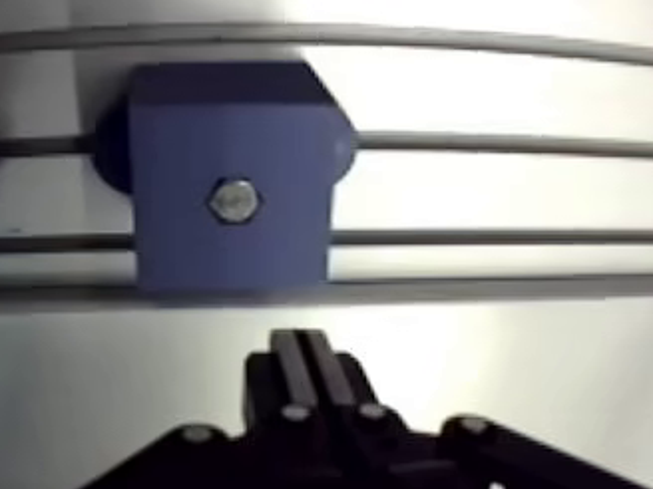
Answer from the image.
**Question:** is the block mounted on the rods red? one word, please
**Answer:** blue

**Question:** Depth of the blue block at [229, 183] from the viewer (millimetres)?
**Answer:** 276 millimetres.

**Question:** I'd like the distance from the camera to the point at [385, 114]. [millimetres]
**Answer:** 349 millimetres.

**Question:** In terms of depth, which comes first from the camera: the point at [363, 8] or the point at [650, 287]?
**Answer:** The point at [363, 8].

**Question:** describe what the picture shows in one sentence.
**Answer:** a black gripper with its jaws close together points toward a blue block with a bolt in its face, which sits on a set of grey rods against a pale background.

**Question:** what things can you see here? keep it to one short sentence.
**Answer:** a blue block, a metal bolt, several grey rods and a black gripper.

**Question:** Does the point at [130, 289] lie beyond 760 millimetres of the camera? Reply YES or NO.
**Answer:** NO.

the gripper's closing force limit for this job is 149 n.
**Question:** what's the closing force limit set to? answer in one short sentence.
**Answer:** the closing force limit is 149 n.

